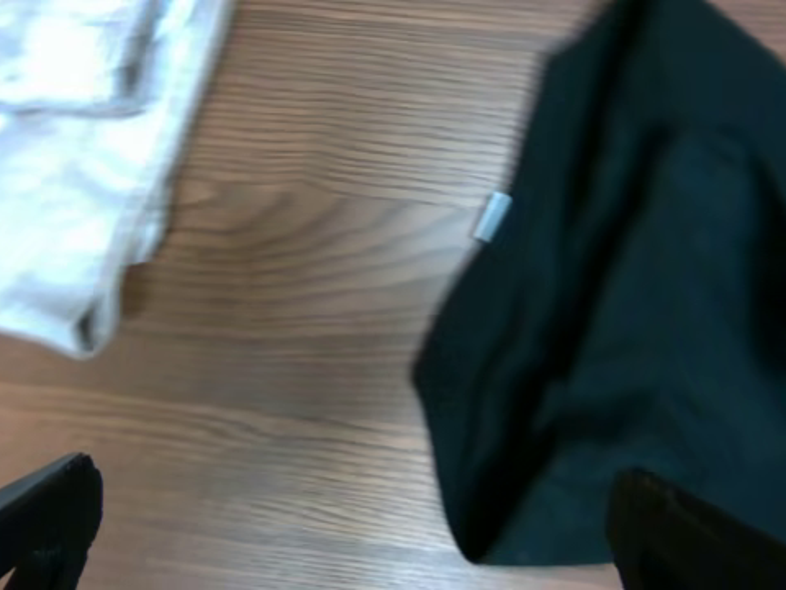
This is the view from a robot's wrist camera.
Question: What's the horizontal offset of the dark cloth at (652, 341) from the tool tip in this view? Reply in plain English.
Answer: 6.1 inches right.

Question: For this image, determine the depth of the dark cloth at (652, 341). Reply in plain English.
Answer: Somewhere near 10.9 inches.

